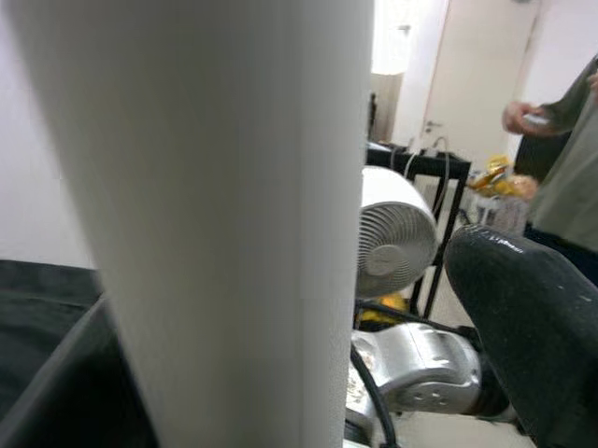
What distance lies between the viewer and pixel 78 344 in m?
0.06

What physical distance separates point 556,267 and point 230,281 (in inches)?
2.35

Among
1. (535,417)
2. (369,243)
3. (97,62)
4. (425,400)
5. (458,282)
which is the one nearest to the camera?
(97,62)

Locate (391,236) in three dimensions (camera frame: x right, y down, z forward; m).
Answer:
(0.132, 0.025, 0.581)

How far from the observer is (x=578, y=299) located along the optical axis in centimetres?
6.3

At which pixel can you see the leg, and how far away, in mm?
(225, 215), 49 mm

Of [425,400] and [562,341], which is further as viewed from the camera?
[425,400]

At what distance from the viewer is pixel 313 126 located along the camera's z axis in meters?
0.05

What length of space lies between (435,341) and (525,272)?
0.23 m

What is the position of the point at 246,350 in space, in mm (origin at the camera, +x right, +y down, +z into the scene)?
(-9, 20, 59)

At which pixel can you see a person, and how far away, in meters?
(570,178), 0.910 meters

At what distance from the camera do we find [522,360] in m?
0.07

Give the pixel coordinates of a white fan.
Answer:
(392, 234)

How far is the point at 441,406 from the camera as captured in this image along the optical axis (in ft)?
0.90

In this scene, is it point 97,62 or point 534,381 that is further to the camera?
point 534,381

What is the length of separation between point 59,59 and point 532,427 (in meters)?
0.09

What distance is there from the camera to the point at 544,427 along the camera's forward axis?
0.07m

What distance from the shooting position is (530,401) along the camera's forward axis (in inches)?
2.65

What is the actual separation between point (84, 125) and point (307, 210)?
31mm

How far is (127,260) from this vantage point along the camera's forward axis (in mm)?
55
